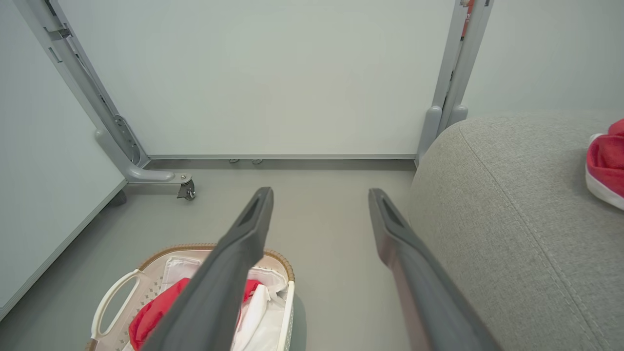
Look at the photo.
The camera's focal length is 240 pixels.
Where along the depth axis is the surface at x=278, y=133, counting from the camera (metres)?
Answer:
about 0.742 m
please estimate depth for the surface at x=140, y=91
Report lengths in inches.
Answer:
about 27.3 in
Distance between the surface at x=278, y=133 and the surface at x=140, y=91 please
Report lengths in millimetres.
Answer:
about 425 mm
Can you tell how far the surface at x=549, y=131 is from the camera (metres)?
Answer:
about 0.306 m
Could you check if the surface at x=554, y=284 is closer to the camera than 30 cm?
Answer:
yes
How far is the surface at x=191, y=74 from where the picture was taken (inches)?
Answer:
about 25.6 in
